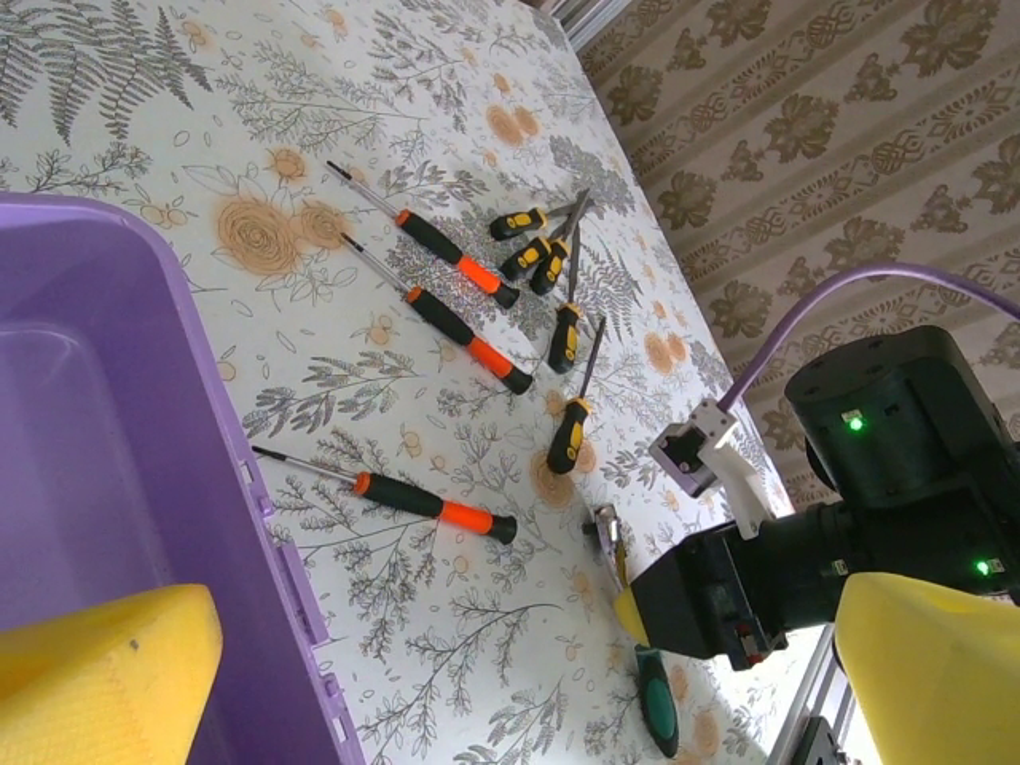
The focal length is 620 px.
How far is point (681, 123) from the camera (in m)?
0.700
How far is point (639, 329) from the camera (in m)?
0.555
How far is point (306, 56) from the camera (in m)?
0.382
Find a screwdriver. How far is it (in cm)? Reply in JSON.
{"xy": [419, 298], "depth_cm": 35.9}
